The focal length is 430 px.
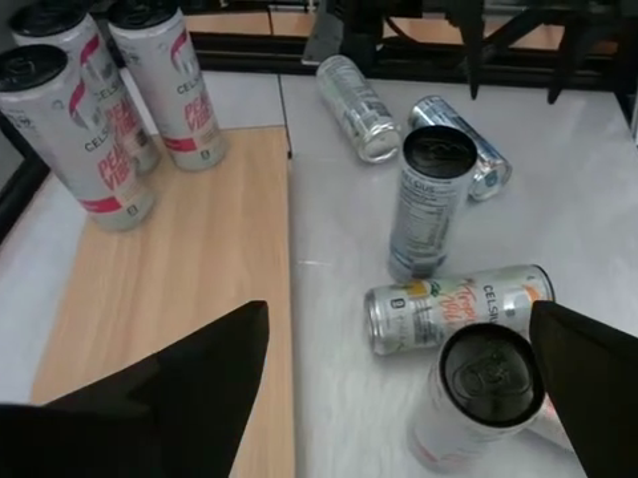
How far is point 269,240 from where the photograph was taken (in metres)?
0.40

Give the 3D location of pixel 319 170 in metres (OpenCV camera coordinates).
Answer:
(0.002, -0.081, 0.512)

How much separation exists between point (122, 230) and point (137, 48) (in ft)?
0.53

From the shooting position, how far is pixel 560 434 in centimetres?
30.0

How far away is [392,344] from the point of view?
346 mm

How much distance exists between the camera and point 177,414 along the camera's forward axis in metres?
0.07

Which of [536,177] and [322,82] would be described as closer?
[536,177]

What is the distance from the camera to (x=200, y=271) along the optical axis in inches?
15.30

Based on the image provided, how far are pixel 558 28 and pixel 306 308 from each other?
609mm

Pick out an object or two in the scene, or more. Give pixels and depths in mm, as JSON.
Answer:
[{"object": "upright can", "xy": [492, 385], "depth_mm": 206}]

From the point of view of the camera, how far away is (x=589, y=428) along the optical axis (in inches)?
3.06

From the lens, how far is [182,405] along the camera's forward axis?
6.7 centimetres

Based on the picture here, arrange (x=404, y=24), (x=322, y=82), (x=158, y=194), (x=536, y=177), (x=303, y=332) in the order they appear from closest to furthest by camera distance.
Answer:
(x=303, y=332), (x=158, y=194), (x=536, y=177), (x=322, y=82), (x=404, y=24)

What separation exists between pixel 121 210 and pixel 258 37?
1.291ft

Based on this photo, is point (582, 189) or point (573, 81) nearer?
point (582, 189)

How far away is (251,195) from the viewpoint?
436mm

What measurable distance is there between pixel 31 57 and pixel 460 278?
35.4 centimetres

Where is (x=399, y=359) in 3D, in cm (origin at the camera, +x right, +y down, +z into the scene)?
(7.1, 10.6, 37.4)
